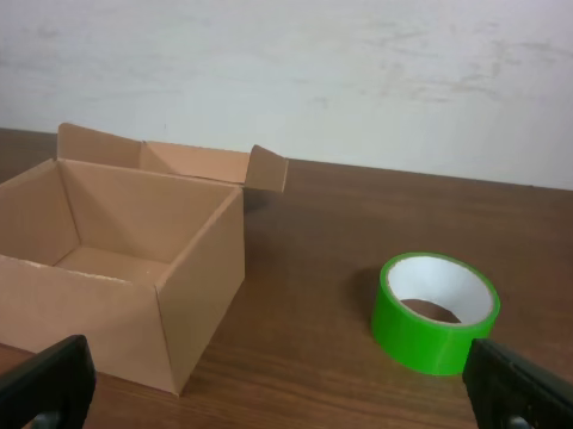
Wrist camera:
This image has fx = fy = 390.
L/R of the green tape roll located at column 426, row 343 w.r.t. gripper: Right
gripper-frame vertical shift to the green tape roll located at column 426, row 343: Down 12.9 cm
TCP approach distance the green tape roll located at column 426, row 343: 14.2 cm
